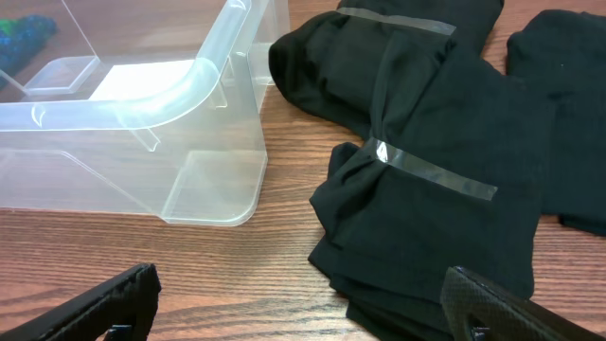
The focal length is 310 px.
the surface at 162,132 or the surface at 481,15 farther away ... the surface at 481,15
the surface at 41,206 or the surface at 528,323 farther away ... the surface at 41,206
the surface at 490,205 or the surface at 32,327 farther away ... the surface at 490,205
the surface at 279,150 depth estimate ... 280 mm
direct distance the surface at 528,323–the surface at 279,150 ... 233 mm
